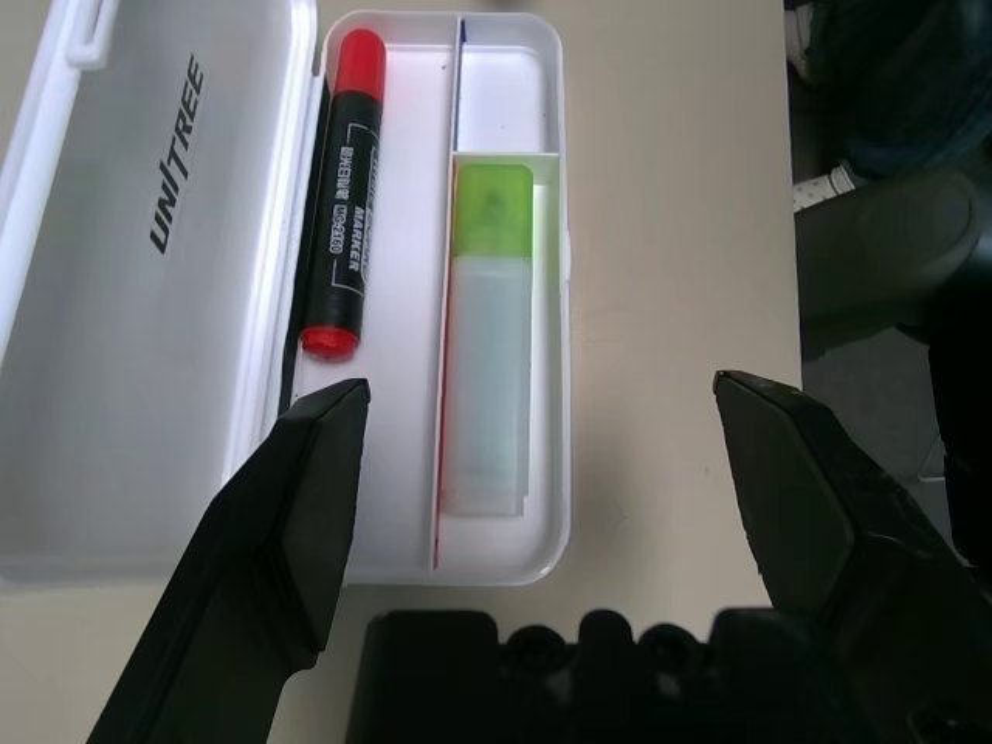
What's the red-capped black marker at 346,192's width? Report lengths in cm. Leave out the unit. 1.7
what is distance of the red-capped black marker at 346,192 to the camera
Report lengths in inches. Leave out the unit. 7.6
